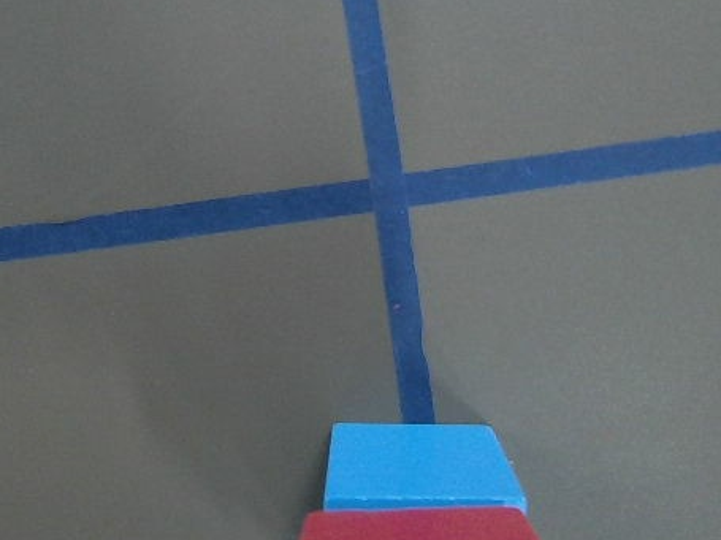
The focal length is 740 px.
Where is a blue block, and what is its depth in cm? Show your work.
Position in the image: (384, 466)
Edge pixels: (329, 466), (511, 467)
Apparent size = √((511 − 329)² + (467 − 466)²) = 182 px
Real size ≈ 4.7 cm
Depth = focal length × real size / apparent size = 740 × 4.7 / 182 = 19.1 cm
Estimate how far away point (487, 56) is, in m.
0.21
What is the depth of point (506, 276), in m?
0.22
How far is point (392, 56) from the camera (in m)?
0.21
